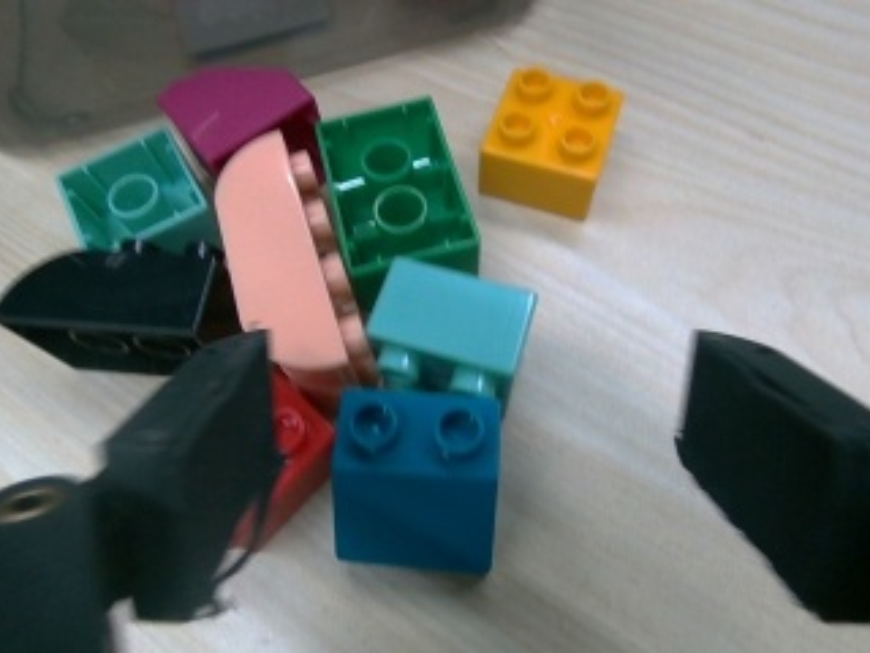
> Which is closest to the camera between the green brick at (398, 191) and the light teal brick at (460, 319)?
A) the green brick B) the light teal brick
B
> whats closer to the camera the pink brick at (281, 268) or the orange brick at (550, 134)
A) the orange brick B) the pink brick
B
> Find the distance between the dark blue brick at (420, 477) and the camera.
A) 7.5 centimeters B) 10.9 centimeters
B
